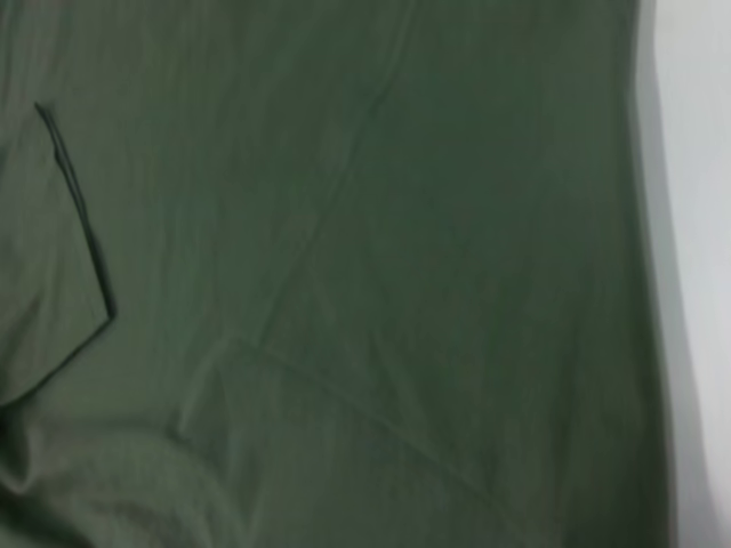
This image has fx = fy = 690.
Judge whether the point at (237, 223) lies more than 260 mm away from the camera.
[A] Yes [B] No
[A] Yes
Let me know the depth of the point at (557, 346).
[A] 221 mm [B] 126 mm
[A] 221 mm
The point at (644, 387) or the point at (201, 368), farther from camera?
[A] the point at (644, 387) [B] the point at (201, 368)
[B] the point at (201, 368)
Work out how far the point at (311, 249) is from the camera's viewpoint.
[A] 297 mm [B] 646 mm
[A] 297 mm
